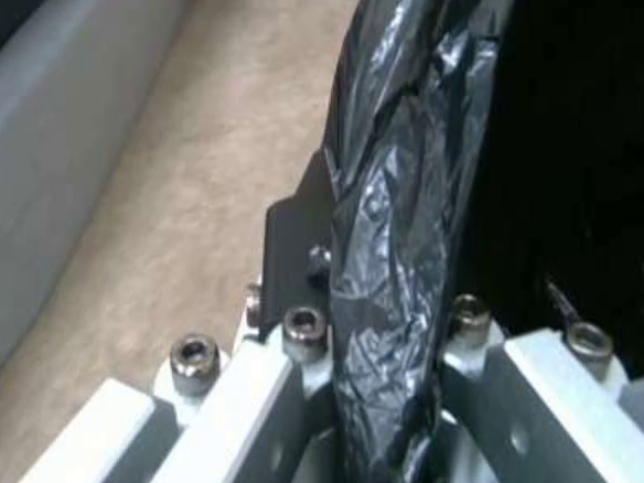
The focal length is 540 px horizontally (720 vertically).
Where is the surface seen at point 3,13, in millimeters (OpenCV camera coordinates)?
(-280, -150, 442)

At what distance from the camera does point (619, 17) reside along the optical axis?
0.187 m

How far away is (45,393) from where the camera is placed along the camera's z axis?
0.483 metres

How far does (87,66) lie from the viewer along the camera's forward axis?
0.535 m

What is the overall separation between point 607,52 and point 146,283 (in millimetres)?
463

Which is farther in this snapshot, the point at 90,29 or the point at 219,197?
the point at 219,197

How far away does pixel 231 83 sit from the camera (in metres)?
0.740

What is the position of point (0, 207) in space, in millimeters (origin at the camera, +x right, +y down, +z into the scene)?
(-277, -21, 440)

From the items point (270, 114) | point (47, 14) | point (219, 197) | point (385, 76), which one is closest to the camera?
point (385, 76)

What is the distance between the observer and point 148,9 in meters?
0.670

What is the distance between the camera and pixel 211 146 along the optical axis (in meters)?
0.670

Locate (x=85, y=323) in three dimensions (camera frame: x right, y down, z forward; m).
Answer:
(-0.236, 0.062, 0.523)

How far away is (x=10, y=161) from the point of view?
44.3 centimetres

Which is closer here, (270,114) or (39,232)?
(39,232)

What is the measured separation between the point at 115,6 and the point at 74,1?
2.80 inches

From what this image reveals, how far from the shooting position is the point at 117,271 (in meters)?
0.558

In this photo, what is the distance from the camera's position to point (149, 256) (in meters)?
0.572

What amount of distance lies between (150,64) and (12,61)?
0.862ft

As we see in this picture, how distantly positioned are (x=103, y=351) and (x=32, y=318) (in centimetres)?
8.0

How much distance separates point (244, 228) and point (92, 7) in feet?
0.776

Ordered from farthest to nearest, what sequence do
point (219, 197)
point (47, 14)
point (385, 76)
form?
point (219, 197) → point (47, 14) → point (385, 76)

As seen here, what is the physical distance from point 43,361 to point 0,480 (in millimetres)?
89
